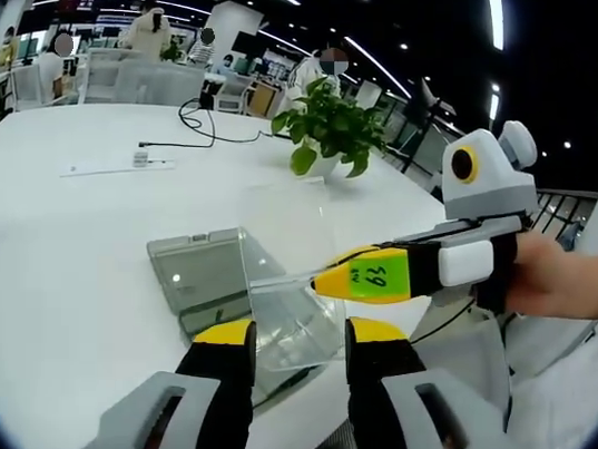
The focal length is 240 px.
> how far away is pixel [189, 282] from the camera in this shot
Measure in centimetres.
25.7cm, roughly.
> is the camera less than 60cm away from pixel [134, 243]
Yes
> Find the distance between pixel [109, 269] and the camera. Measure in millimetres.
It's about 233mm away.
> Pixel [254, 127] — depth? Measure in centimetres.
Roughly 102.5cm from the viewpoint.
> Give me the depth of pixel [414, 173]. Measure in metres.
5.216m or so.
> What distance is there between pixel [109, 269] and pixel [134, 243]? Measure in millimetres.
Roughly 61mm in a straight line.
